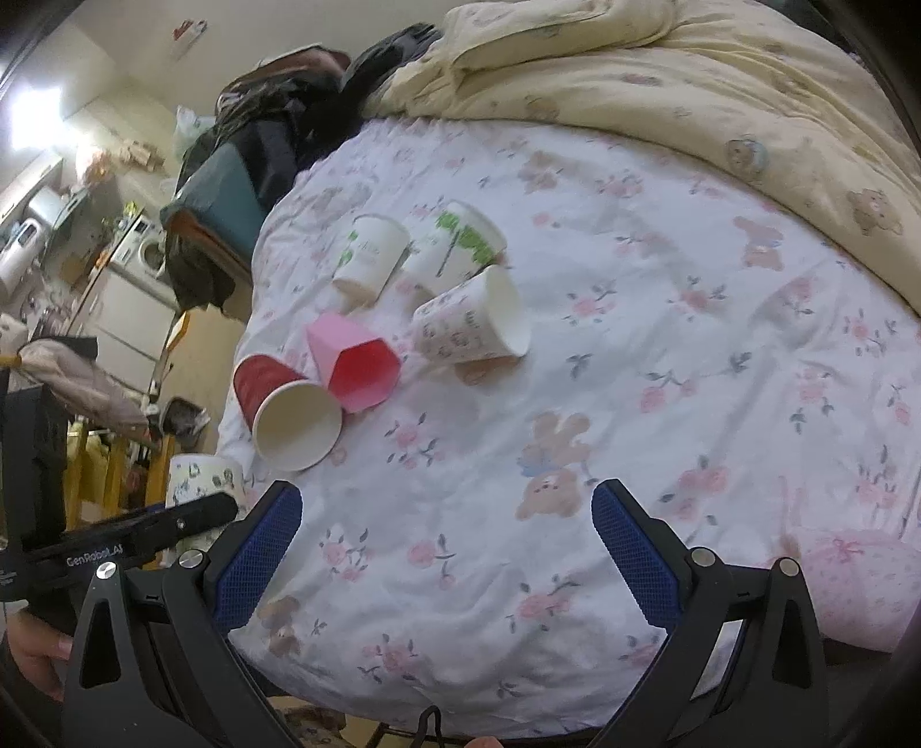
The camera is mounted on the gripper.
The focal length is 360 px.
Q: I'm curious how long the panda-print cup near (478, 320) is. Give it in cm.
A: close to 9.0 centimeters
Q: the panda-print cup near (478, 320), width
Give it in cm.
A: 5.5 centimeters wide.
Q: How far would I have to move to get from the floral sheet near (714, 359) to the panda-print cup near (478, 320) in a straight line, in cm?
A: I'd say 17.4 centimeters.
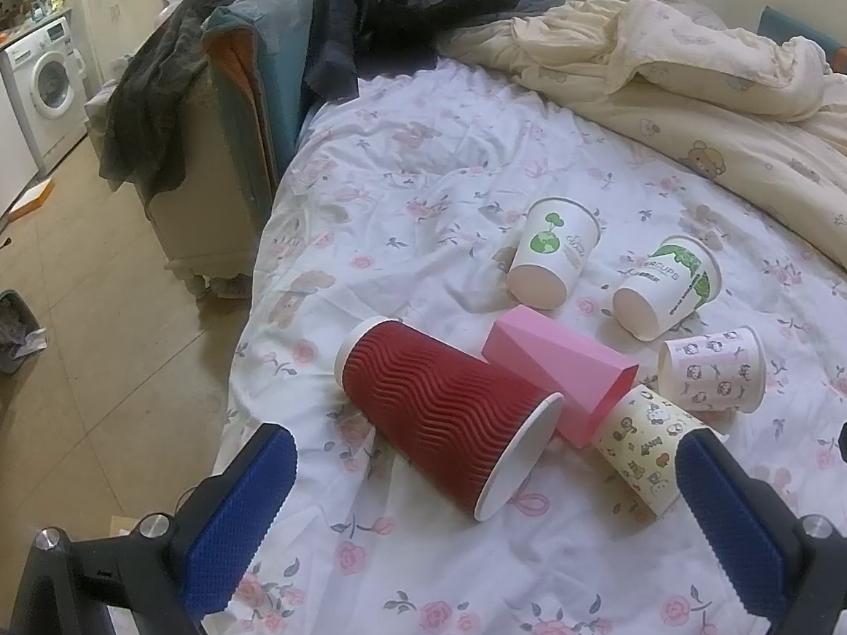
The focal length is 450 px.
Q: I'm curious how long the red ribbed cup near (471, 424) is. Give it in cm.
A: close to 13.9 centimeters
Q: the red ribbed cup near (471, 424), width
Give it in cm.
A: 7.1 centimeters wide.
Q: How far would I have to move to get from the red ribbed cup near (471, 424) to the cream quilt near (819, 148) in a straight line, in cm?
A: I'd say 71.5 centimeters.
